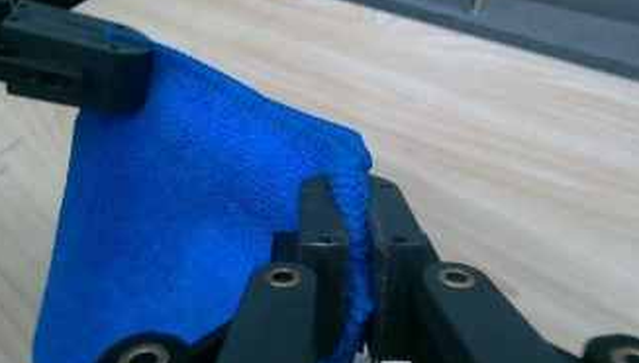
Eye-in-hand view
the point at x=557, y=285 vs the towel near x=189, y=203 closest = The towel near x=189, y=203.
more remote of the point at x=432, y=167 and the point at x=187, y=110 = The point at x=432, y=167.
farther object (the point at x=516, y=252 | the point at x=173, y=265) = The point at x=516, y=252.
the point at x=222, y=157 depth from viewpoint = 13.4 centimeters.
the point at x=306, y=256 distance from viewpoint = 7.4 centimeters.
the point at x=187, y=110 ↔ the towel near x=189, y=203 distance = 3.0 centimeters.
